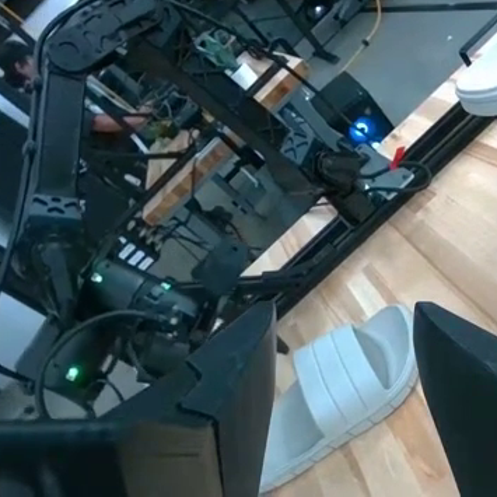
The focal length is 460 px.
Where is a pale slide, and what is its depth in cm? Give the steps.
Location: (353, 366)
Opposite edges: (300, 349), (357, 434)
Apparent size = √((357 − 300)² + (434 − 349)²) = 102 px
True size ≈ 10.1 cm
Distance from the camera = focal length × true size ÷ apparent size = 460 × 10.1 ÷ 102 = 45.5 cm
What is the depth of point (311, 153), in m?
0.579
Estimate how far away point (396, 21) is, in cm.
377.8
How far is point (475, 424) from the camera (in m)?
0.077
